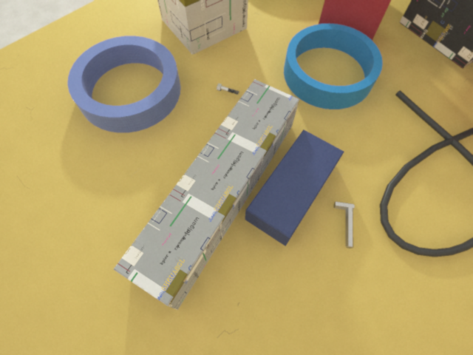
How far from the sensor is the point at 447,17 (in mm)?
321

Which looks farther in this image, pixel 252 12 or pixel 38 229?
pixel 252 12

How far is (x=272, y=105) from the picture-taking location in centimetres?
26.2

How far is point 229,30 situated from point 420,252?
283 millimetres

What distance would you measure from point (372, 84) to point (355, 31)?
0.068 meters

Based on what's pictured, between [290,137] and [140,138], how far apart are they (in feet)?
0.456

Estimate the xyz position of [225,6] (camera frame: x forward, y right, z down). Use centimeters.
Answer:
(31.8, -1.1, -17.2)

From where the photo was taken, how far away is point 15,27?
1.549 meters

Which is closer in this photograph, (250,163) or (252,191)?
(250,163)

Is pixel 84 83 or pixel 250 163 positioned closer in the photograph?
pixel 250 163

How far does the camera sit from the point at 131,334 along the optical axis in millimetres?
224

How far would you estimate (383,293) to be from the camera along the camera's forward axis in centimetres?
23.6

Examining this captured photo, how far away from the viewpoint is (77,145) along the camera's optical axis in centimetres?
29.2

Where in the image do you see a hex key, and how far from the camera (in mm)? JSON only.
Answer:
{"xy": [348, 222], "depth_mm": 255}

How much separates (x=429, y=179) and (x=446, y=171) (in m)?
0.019

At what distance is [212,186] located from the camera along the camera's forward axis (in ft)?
0.753

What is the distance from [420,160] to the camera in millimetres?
281

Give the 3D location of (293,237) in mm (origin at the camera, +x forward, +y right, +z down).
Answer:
(255, 45, 48)
